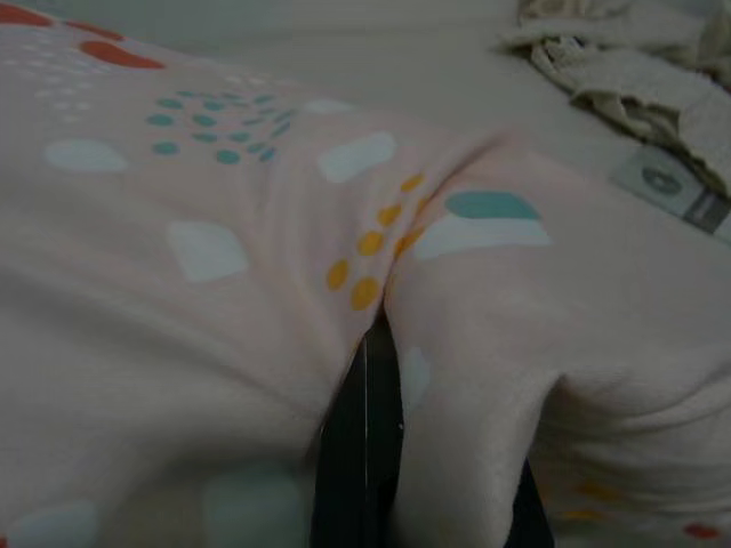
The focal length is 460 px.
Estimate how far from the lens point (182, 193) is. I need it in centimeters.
11.2
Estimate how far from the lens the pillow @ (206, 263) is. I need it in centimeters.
9.7
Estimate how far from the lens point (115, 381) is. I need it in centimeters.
7.7
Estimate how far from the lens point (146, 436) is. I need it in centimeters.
7.4
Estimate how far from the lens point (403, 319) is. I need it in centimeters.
8.4
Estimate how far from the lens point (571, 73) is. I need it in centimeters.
75.3
